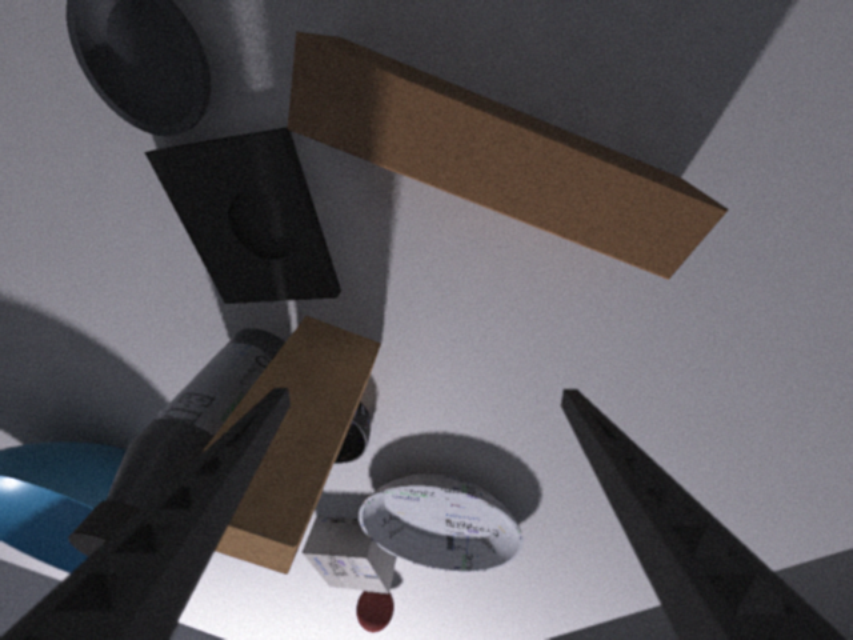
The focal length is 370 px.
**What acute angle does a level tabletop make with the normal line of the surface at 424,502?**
Around 90 deg

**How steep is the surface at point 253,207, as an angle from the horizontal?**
Around 0 deg

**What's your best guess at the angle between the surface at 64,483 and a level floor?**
Around 81 deg

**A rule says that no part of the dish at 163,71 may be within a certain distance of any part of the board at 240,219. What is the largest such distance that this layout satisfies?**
Around 0.5 cm

